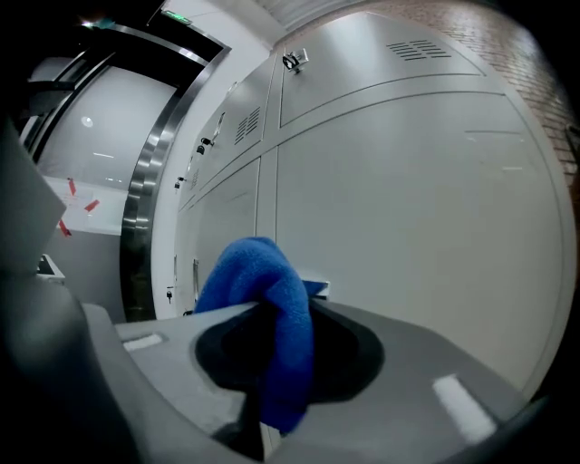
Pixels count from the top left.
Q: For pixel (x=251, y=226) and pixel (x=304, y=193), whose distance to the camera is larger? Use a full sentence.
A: Given pixel (x=251, y=226) and pixel (x=304, y=193), the farther one from the lens is pixel (x=251, y=226).
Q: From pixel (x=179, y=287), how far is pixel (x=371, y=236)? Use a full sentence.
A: Pixel (x=179, y=287) and pixel (x=371, y=236) sit about 57.5 cm from each other.
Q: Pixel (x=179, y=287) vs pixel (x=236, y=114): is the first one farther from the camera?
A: yes
